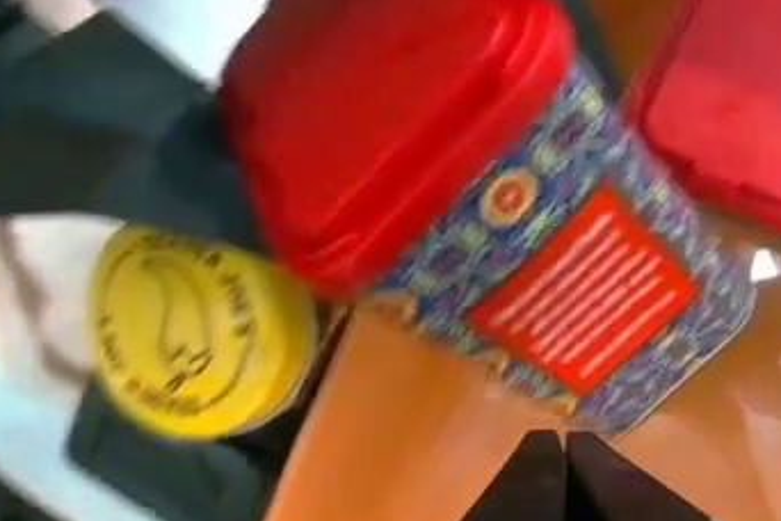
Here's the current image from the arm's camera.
Compared with the spot now at the image centre, does the yellow-lidded jar slip out of the picture earlier or later when the camera turns left?

Later.

Which direction, right or left, would a camera pan that heads away from the yellow-lidded jar?

Right.

